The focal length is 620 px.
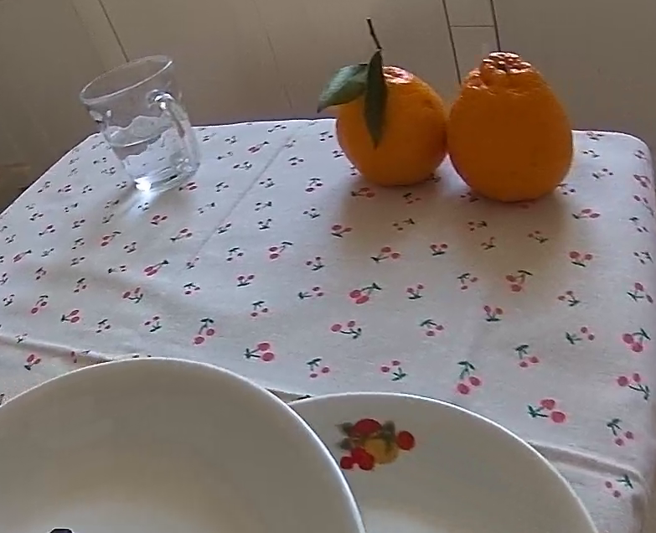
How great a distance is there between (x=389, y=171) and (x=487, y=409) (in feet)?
0.62

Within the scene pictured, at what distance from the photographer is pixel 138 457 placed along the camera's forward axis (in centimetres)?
16.4

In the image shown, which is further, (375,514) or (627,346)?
(627,346)

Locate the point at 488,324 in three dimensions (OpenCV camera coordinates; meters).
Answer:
(0.081, 0.027, 0.308)

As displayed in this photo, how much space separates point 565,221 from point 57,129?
156.0cm

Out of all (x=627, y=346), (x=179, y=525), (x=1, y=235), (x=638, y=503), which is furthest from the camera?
(x=1, y=235)

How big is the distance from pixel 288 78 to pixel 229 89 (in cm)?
15.0

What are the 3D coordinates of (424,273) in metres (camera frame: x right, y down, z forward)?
(0.054, 0.003, 0.352)

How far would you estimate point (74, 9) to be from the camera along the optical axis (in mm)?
1304

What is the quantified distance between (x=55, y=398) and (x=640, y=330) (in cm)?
26.7

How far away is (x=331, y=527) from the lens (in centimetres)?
12.3

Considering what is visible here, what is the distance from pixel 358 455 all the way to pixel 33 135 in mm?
1716

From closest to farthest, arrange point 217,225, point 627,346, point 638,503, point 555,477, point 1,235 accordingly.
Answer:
point 555,477, point 638,503, point 627,346, point 217,225, point 1,235

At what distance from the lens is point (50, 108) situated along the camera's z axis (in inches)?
61.17

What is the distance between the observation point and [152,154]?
482 mm

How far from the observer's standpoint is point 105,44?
1.36 meters

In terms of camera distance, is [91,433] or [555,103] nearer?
[91,433]

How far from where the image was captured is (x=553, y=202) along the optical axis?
38.2cm

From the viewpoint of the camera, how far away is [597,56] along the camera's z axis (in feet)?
3.23

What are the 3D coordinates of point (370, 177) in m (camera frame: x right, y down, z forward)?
(0.030, -0.061, 0.422)

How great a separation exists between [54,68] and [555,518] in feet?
5.22

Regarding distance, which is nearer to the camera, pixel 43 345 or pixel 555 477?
pixel 555 477

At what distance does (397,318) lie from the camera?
32.6 centimetres
